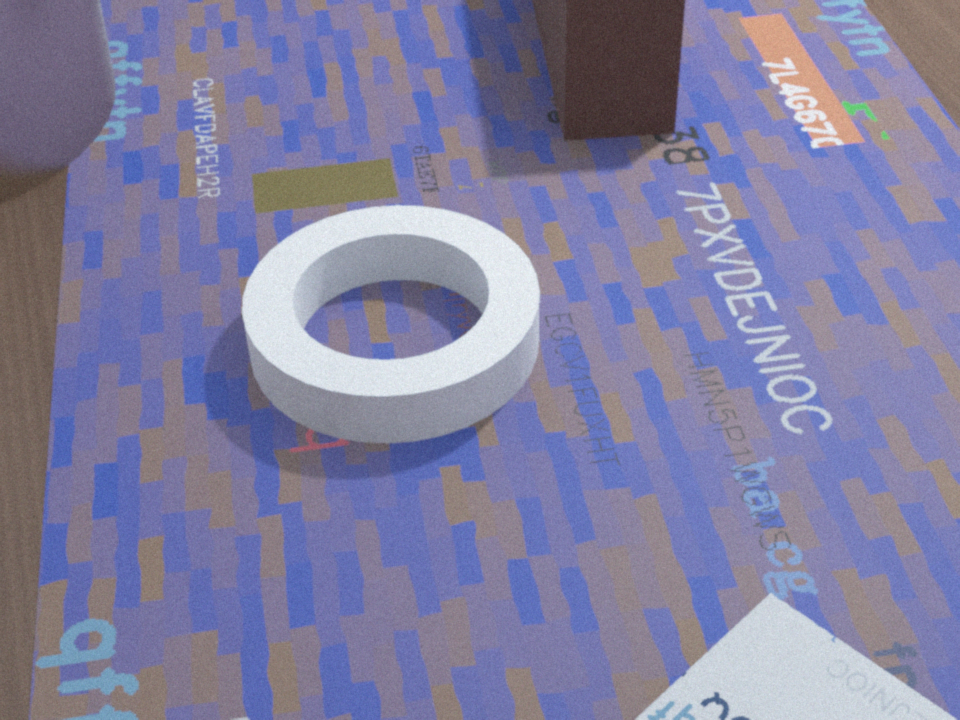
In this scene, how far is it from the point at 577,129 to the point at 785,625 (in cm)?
30.8

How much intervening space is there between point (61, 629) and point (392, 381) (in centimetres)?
14.1

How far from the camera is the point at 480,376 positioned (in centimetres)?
52.8

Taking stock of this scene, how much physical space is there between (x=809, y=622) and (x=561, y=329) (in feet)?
0.601

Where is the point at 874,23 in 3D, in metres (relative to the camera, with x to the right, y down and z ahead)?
(0.204, -0.174, 0.751)

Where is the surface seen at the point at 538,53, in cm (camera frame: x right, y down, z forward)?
(3.0, -15.5, 73.7)

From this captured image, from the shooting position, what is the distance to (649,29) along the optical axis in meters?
0.643

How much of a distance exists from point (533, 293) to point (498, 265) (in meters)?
0.022

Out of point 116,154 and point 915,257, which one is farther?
point 116,154

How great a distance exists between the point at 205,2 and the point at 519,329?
342 millimetres

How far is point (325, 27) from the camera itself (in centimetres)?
76.1

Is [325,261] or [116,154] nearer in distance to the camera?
[325,261]

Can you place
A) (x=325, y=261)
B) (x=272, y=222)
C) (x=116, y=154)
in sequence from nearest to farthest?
(x=325, y=261) → (x=272, y=222) → (x=116, y=154)

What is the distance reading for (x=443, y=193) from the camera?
2.131 ft

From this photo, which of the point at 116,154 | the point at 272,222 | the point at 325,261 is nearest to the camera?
the point at 325,261

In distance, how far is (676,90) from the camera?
2.181ft

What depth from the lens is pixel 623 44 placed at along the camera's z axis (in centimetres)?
64.6

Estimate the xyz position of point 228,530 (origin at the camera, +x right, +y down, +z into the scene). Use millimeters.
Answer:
(-87, 59, 505)

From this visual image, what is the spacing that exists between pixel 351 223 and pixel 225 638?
194 millimetres

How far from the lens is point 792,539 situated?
0.496 meters

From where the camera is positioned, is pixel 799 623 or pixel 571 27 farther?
pixel 571 27

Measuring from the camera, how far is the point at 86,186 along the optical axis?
66.0 centimetres

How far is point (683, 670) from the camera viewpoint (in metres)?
0.458
